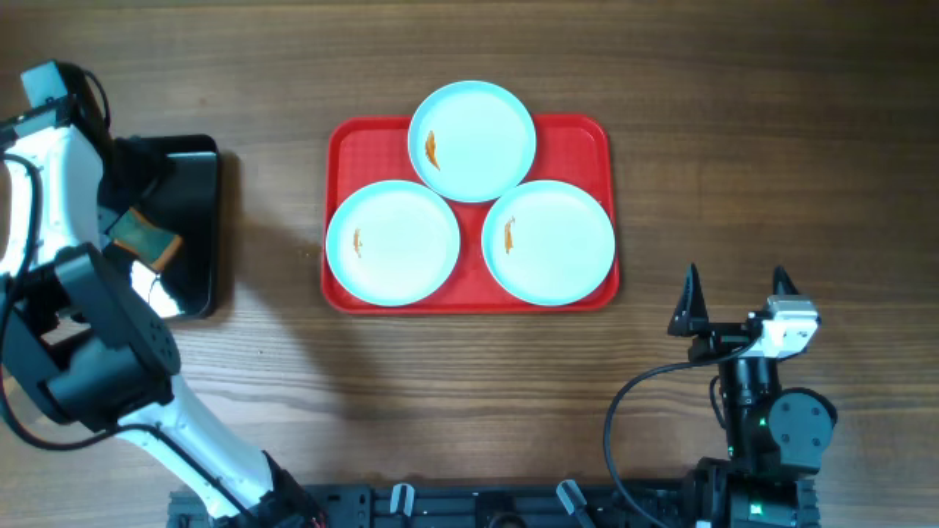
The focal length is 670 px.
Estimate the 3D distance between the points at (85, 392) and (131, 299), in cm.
7.4
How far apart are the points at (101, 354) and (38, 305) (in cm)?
6.1
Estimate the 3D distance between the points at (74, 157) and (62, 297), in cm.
14.3
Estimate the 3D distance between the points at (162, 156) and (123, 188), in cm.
8.8
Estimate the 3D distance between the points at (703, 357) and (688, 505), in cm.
16.0
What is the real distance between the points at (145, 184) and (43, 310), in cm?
32.3
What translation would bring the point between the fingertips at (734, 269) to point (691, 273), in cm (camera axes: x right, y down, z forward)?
-5.3, 0.5, -1.7
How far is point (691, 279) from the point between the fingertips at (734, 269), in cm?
5.9
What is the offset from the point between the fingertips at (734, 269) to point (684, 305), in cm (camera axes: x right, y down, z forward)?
-5.7, 4.0, -0.5
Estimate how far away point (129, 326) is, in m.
0.48
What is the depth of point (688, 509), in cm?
72.9
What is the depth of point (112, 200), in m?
0.75
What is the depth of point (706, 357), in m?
0.72
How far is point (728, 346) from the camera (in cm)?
67.8
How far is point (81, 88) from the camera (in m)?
0.70
